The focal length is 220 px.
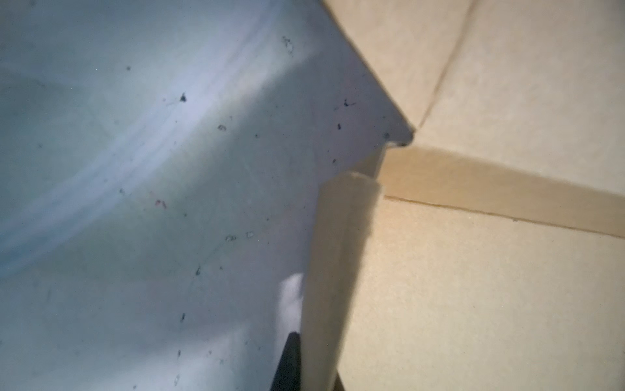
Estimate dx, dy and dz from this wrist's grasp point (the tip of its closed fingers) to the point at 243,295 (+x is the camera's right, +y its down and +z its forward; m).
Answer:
(-0.030, -0.012, 0.018)

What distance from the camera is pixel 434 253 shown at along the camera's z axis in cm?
12.0

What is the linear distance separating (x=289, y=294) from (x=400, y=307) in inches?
2.44

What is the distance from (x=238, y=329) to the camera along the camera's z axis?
113mm

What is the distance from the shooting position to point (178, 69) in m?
0.098

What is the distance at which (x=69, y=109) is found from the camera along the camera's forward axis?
93mm

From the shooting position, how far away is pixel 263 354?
0.116 m

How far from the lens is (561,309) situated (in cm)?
13.6

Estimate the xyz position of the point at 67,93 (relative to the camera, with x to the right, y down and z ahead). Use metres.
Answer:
(-0.099, -0.048, 0.092)

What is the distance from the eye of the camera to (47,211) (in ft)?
0.310

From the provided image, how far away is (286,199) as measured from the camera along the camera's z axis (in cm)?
11.1

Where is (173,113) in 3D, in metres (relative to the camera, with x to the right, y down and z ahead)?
(-0.059, -0.042, 0.099)

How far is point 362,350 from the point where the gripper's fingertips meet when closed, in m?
0.046

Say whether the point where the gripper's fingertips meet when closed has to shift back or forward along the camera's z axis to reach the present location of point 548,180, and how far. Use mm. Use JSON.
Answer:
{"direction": "back", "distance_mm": 43}

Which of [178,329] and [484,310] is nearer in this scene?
[178,329]

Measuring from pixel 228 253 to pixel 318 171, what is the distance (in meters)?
0.059

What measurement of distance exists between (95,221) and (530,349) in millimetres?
250

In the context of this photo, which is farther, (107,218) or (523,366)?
(523,366)

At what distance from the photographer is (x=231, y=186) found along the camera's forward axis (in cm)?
10.6

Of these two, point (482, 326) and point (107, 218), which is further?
point (482, 326)

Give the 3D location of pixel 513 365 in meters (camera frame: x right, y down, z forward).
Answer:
(0.131, 0.088, 0.136)

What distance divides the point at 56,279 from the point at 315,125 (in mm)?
136

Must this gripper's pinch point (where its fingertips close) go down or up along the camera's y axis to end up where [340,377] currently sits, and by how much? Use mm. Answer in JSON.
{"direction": "down", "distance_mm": 32}

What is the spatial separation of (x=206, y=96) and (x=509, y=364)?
22.3 centimetres

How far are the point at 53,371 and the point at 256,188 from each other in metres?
0.123
